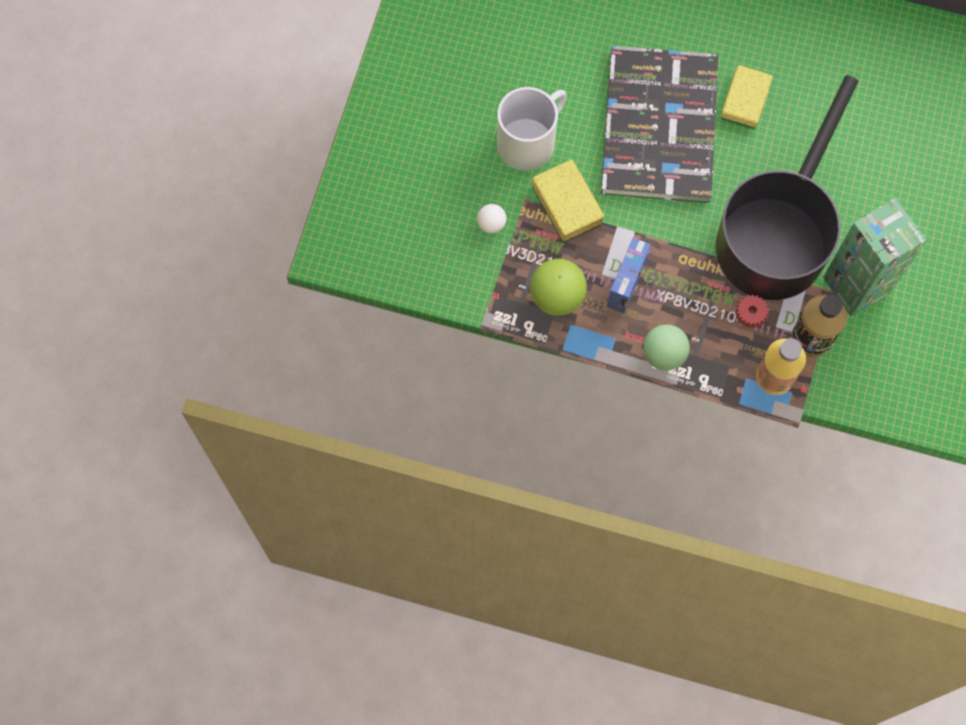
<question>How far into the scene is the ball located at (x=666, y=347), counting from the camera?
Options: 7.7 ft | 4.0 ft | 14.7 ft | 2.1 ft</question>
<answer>7.7 ft</answer>
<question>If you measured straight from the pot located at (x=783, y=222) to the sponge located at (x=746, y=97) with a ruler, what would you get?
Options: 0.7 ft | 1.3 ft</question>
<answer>0.7 ft</answer>
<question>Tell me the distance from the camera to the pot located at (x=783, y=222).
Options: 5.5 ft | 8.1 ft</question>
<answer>8.1 ft</answer>
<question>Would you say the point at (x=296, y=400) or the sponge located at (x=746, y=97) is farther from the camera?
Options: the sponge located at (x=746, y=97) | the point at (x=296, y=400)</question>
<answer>the point at (x=296, y=400)</answer>
